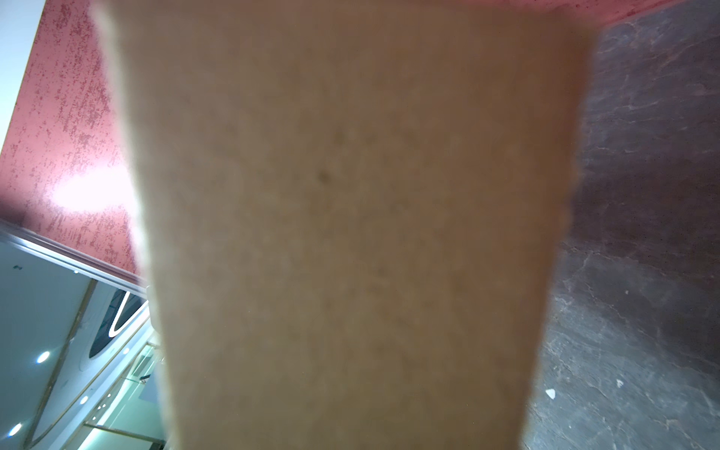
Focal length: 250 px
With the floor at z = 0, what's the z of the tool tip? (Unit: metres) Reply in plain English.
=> I'd estimate 0.276 m.
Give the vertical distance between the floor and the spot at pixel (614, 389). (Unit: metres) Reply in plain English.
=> It's 0.000 m up.
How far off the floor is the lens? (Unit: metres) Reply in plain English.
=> The camera is at 0.326 m.
